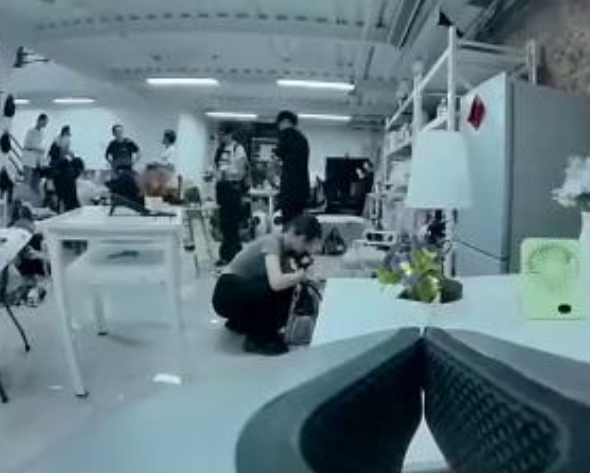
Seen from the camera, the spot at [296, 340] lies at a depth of 1.96 m.
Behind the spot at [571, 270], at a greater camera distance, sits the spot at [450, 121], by 1.08 m.
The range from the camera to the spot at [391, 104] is 3.91 m.
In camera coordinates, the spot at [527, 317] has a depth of 0.51 m.
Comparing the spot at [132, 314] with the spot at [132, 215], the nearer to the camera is the spot at [132, 215].
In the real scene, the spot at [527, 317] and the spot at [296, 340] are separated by 1.57 m, point to point.
